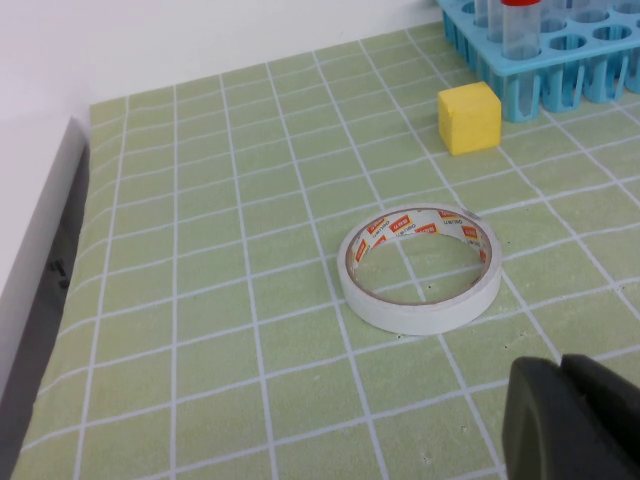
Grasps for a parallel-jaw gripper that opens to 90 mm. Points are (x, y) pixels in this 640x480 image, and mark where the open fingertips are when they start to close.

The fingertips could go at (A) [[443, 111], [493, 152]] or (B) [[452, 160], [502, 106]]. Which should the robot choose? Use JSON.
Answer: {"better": "A", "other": "blocked"}

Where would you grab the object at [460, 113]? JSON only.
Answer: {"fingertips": [[436, 111], [470, 159]]}

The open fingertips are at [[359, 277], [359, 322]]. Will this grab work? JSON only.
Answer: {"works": false, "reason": "finger_hits_object"}

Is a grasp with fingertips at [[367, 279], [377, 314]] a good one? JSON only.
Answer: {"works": false, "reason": "too_narrow"}

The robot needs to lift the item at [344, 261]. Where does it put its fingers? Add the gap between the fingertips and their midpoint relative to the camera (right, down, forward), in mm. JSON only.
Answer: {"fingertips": [[460, 266], [521, 260]], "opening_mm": 33, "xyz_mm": [95, 10, 343]}

